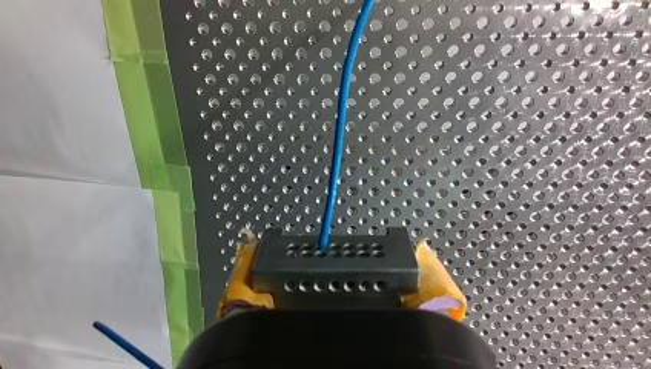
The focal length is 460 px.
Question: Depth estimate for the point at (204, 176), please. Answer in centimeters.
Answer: Approx. 43.4 cm

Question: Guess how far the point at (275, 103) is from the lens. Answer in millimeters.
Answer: Approx. 396 mm

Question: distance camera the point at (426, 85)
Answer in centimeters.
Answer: Approx. 37.2 cm

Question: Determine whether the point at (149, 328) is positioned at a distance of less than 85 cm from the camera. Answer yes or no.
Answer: Yes

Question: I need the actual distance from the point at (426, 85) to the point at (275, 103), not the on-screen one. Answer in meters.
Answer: Approx. 0.126 m

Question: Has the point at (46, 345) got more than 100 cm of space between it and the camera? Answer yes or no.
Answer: No

